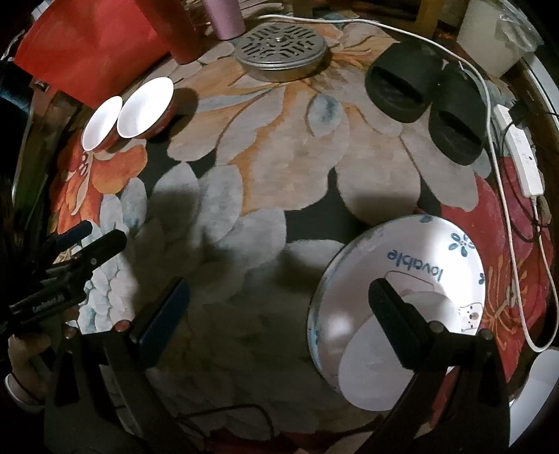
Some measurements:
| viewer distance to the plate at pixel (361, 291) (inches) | 7 |
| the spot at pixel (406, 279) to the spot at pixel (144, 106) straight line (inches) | 17 |
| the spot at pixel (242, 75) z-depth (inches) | 11 |
